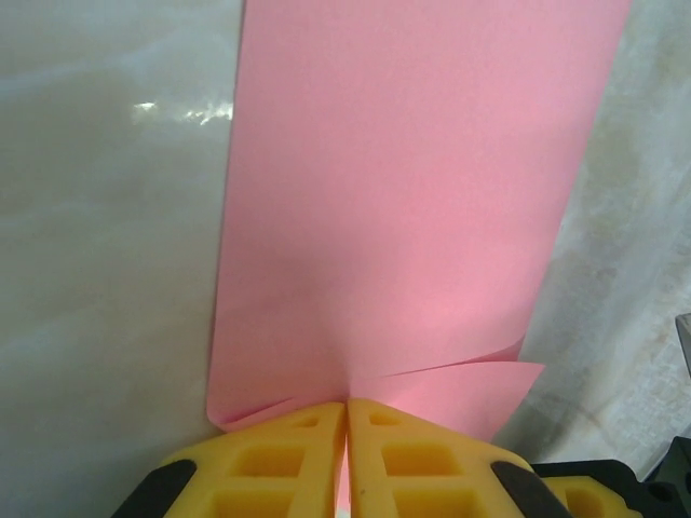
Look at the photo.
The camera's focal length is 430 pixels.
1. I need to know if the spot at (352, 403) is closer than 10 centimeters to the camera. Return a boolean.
true
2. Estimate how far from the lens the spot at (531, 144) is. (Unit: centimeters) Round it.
around 10 centimeters
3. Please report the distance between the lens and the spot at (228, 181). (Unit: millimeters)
around 61 millimeters
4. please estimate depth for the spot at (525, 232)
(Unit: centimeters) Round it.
around 11 centimeters
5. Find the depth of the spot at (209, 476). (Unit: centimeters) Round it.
around 6 centimeters
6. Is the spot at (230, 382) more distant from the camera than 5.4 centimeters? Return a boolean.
true
